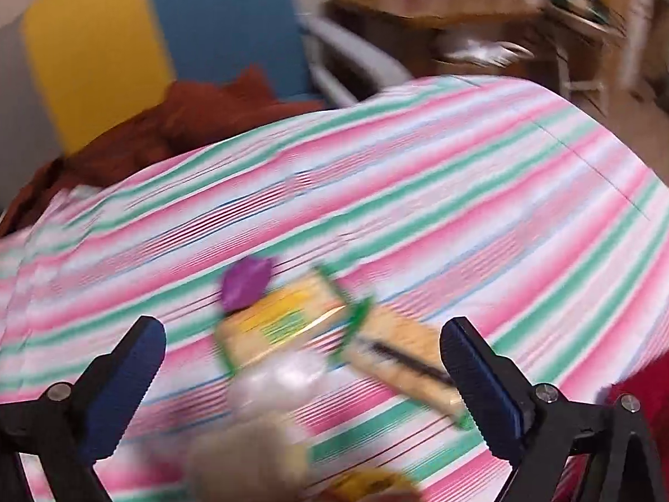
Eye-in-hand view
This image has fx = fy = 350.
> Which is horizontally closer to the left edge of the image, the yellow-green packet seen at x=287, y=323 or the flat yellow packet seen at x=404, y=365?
the yellow-green packet
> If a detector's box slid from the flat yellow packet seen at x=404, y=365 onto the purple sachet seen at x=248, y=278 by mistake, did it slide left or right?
left
